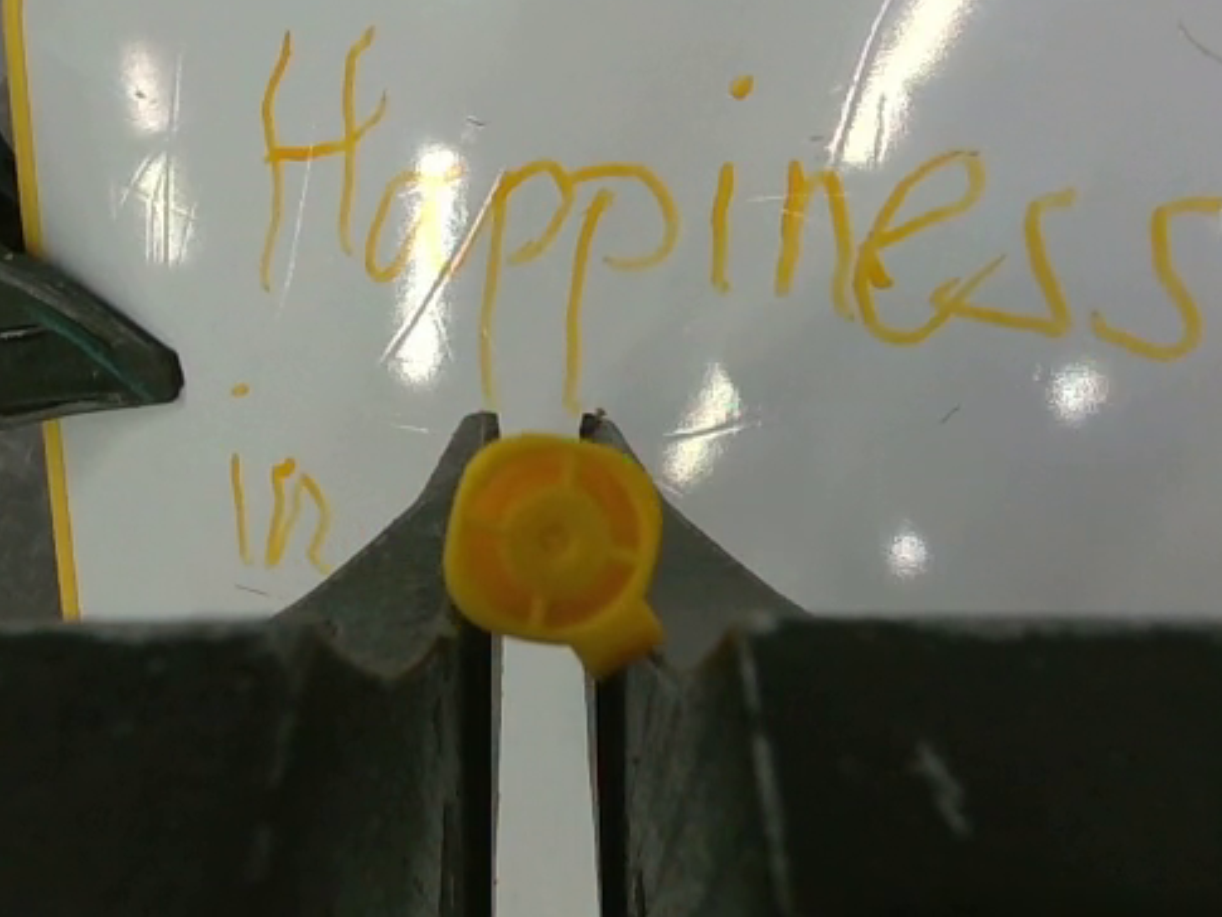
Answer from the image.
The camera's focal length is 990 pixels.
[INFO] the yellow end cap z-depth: 81 millimetres
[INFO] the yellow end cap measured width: 17 millimetres
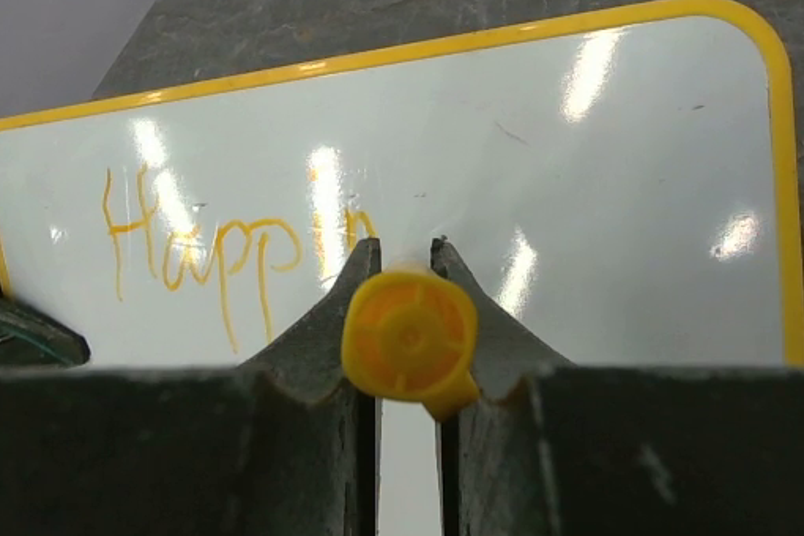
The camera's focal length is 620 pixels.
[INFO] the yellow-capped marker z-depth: 80 millimetres
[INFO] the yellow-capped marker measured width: 17 millimetres
